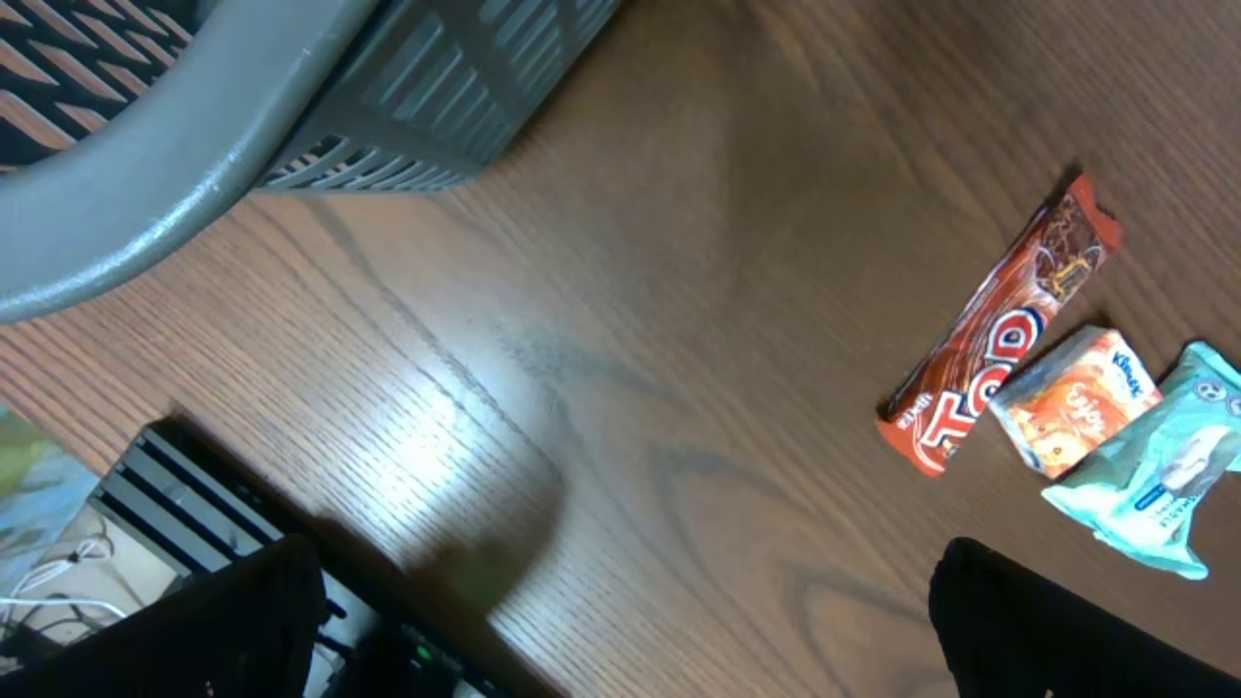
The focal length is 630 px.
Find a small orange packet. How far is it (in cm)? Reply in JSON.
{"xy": [1082, 390], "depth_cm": 33.3}
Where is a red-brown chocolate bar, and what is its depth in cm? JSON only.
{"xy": [1067, 243], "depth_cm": 33.6}
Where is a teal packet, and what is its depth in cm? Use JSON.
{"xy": [1135, 487], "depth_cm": 33.6}
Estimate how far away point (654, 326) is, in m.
0.363
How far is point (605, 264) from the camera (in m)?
0.359
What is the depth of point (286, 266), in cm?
36.0
